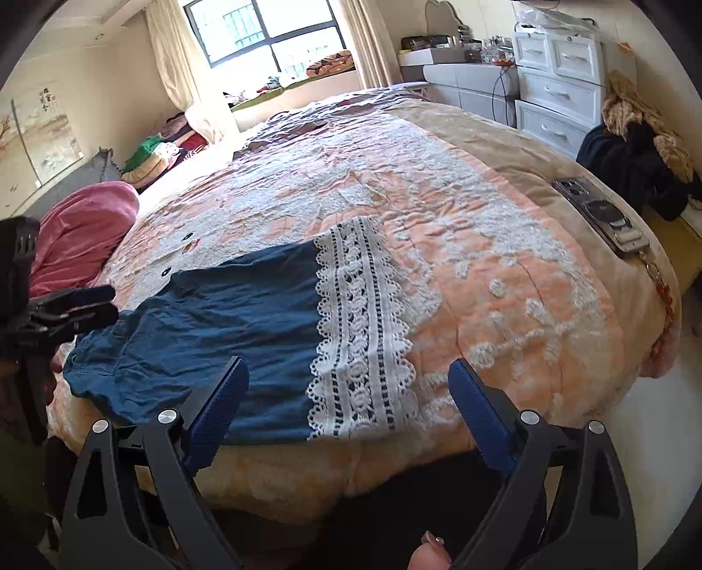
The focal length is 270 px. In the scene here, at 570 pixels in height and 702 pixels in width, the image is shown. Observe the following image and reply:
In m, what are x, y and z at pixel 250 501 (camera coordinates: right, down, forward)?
(-0.078, 0.170, 0.154)

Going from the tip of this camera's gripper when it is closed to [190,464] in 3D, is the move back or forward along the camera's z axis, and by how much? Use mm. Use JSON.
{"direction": "back", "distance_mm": 76}

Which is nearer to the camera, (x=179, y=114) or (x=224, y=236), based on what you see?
(x=224, y=236)

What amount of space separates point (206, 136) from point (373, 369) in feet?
9.46

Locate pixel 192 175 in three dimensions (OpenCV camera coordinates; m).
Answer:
(-0.740, -0.537, 1.041)

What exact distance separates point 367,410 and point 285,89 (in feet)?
10.11

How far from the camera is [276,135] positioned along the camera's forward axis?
0.86 metres

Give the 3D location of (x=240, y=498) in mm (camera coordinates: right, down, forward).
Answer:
(-88, 171, 156)

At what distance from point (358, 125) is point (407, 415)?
2.472 feet

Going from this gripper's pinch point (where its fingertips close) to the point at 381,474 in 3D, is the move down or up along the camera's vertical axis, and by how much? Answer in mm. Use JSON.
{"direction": "down", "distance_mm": 80}

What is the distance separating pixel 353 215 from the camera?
326mm

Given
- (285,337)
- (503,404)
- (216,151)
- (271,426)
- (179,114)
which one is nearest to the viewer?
(503,404)

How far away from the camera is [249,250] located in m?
0.35

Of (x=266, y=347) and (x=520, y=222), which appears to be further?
(x=520, y=222)

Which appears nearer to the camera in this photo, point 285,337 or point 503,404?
point 503,404

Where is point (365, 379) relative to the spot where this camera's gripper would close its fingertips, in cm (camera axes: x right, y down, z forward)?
(0.9, 1.6, 1.9)

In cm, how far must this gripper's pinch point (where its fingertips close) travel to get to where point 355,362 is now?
3.0

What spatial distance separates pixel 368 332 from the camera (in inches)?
6.82

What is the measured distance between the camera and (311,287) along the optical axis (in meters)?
0.23

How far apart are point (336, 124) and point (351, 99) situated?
1.414 ft

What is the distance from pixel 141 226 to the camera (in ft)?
2.52

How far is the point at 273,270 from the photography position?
10.43 inches

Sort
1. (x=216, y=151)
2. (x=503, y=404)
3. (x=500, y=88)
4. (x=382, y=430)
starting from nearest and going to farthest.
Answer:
(x=503, y=404) → (x=382, y=430) → (x=500, y=88) → (x=216, y=151)

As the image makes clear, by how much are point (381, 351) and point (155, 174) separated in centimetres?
245.5

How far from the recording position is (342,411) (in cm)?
14.6

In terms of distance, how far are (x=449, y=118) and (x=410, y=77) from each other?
2.31 meters

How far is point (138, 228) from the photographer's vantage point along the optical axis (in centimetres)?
76.5
